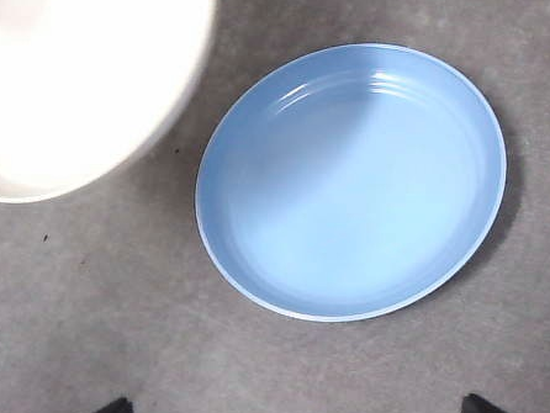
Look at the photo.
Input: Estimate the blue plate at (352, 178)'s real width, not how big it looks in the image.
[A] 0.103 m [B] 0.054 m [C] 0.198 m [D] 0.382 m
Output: [C]
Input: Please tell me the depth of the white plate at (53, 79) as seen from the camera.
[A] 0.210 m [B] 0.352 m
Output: [B]
